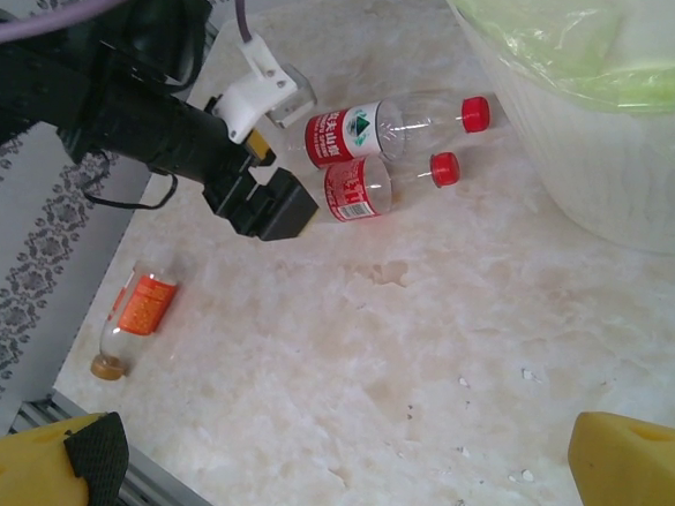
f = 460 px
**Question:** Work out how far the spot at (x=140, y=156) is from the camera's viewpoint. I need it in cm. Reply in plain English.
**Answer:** That's 33.2 cm.

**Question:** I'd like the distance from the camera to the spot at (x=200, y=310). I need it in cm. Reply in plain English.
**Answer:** The camera is 58.1 cm from the spot at (x=200, y=310).

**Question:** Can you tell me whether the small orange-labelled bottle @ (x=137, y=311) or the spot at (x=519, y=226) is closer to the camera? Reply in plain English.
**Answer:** The spot at (x=519, y=226), it seems.

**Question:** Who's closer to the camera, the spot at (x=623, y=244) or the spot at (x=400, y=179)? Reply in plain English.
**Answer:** The spot at (x=623, y=244) is closer to the camera.

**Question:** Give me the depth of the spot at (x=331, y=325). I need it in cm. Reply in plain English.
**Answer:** That's 46.4 cm.

